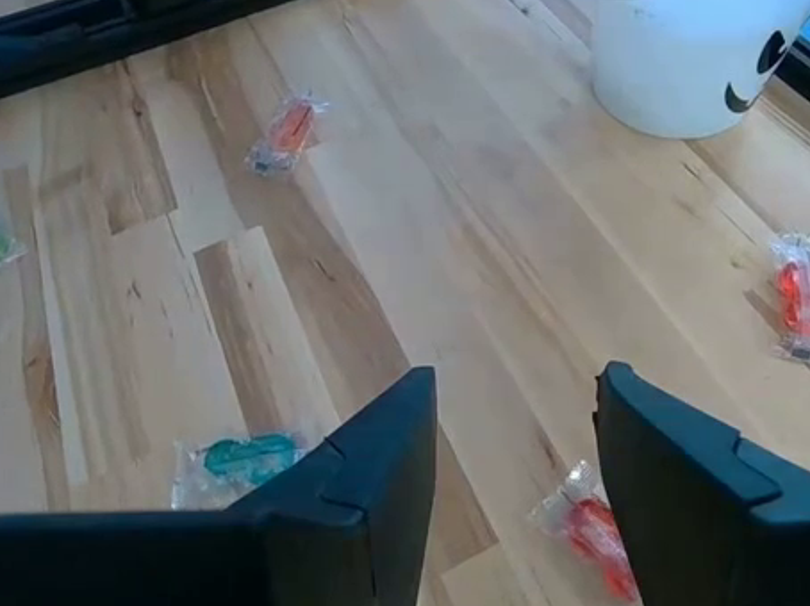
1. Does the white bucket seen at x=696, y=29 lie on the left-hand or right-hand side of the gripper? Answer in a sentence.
It's right for the white bucket seen at x=696, y=29.
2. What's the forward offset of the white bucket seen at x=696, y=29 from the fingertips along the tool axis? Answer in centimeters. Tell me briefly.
23.3 centimetres or so.
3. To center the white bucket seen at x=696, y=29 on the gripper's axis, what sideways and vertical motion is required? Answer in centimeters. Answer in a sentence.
Shift 10.8 centimetres to the right and 7.8 centimetres up.
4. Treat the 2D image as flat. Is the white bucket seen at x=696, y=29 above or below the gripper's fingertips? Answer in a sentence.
In the 2D image, the white bucket seen at x=696, y=29 is above the gripper's fingertips.
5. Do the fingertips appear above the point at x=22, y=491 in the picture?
Yes.
